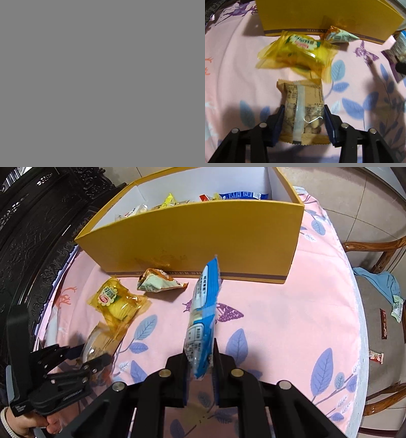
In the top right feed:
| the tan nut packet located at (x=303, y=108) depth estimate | 10.6 centimetres |
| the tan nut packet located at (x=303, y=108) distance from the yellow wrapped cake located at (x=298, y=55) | 7.1 centimetres |
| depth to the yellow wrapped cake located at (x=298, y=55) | 13.2 centimetres |
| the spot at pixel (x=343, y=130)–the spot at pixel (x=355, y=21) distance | 19.2 centimetres |
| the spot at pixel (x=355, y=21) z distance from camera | 15.0 centimetres |
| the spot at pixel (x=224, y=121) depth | 11.4 centimetres |
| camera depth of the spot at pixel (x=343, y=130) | 7.1 centimetres |
